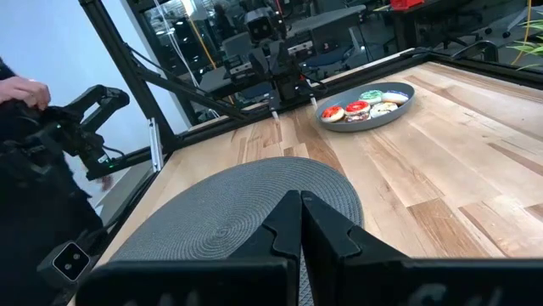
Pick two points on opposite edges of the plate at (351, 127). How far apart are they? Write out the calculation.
True size ~ 18.6 cm
Edges: (316, 119), (413, 95)
Size in pixels = sqrt((413 - 316)**2 + (119 - 95)**2) = 100 px
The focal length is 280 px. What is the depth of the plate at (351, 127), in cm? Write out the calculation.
Depth = focal length * true size / size in pixels = 280 * 18.6 / 100 = 52.1 cm
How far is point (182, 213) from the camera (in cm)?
45.0
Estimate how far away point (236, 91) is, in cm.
112.5
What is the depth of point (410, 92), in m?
0.537
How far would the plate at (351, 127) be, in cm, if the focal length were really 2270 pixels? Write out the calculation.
Depth = focal length * true size / size in pixels = 2270 * 18.6 / 100 = 422.2 cm
